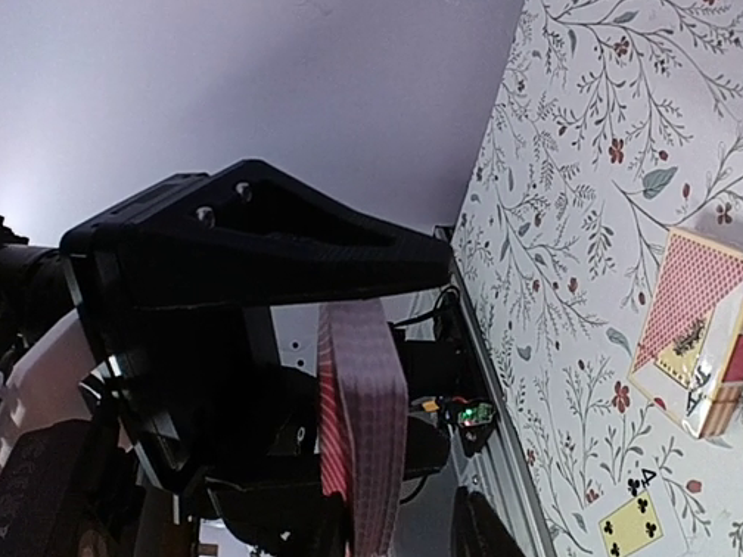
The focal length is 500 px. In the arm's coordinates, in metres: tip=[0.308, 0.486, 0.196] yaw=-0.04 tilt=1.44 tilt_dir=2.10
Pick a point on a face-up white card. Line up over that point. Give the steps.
Face-up white card: at (634, 528)
Where the gripper would land: (397, 514)
Gap right in the picture ≈ -0.151 m (as if seen from straight overhead; perspective puts the point's pixel right of the landing spot)
Gap up in the picture ≈ -0.016 m
Picture right, in the arm's axes = (cos(yaw), sin(yaw)) = (cos(-0.04), sin(-0.04)) = (0.999, -0.040)
Picture up, in the arm's axes = (-sin(yaw), cos(yaw)) = (0.040, 0.999)
Move = gap right × picture right + gap up × picture up = -0.151 × (0.999, -0.040) + (-0.016) × (0.040, 0.999) = (-0.151, -0.010) m
Goal = tip + move = (0.308, 0.486) + (-0.151, -0.010) = (0.157, 0.476) m
Length of the move = √((-0.151)² + (-0.010)²) = 0.151 m
Lined up to begin with (within 0.02 m)? 0.151 ≥ 0.02, so no
